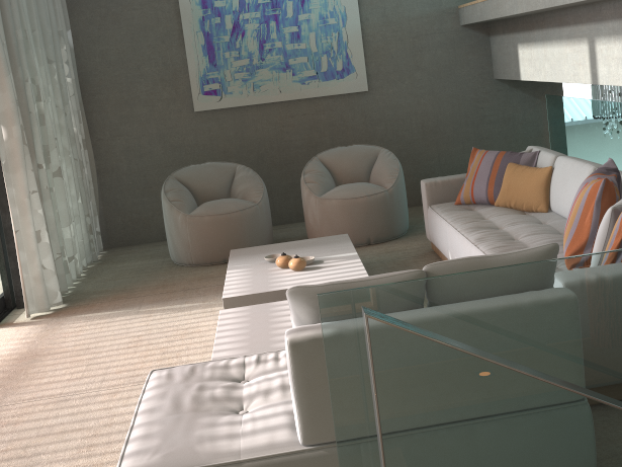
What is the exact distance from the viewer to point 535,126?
29.7 ft

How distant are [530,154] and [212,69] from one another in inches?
142

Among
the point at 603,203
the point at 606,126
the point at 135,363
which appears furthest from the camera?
the point at 606,126

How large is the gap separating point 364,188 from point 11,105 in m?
2.84

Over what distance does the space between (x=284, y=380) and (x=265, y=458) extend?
0.56 m

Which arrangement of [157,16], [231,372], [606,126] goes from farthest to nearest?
1. [157,16]
2. [606,126]
3. [231,372]

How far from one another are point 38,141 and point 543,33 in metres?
4.08

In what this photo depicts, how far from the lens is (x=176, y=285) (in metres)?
7.11

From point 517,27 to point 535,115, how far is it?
142 centimetres

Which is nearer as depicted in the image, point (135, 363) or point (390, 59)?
point (135, 363)

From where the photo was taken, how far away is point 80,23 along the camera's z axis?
8629 millimetres

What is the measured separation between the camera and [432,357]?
8.15ft

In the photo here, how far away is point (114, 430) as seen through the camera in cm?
437

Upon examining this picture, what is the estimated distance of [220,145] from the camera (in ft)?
29.2

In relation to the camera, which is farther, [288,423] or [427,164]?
[427,164]

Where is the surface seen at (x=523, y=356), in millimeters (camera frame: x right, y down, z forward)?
(597, 344, 2501)

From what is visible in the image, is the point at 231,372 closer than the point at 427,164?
Yes

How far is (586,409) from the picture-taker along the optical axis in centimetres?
254

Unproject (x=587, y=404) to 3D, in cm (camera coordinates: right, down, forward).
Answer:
(79, 49, 254)

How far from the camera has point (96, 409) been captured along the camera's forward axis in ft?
15.3

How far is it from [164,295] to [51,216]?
3.66ft

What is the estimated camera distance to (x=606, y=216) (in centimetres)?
413

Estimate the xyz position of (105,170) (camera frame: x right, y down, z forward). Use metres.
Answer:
(-1.99, -0.62, 8.90)
